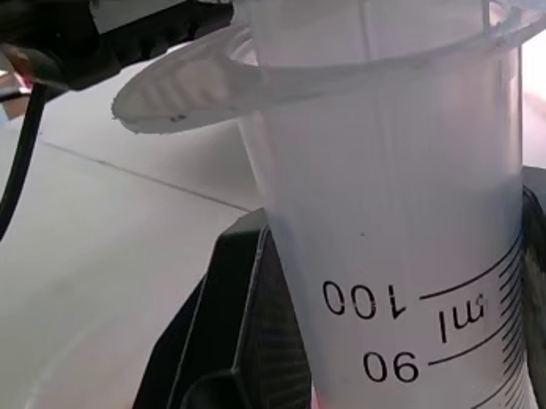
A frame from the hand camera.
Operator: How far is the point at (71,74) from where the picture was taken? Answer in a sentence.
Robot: The camera sees the point at (71,74) at a depth of 4 in.
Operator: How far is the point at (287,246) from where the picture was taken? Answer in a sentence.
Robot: The camera sees the point at (287,246) at a depth of 3 in.
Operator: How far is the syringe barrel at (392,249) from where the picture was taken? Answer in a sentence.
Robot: The camera sees the syringe barrel at (392,249) at a depth of 3 in.
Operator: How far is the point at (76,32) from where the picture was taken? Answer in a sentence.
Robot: The camera sees the point at (76,32) at a depth of 4 in.
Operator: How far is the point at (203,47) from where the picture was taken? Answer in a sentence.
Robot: The camera sees the point at (203,47) at a depth of 3 in.
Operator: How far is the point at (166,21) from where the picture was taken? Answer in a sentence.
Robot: The camera sees the point at (166,21) at a depth of 4 in.
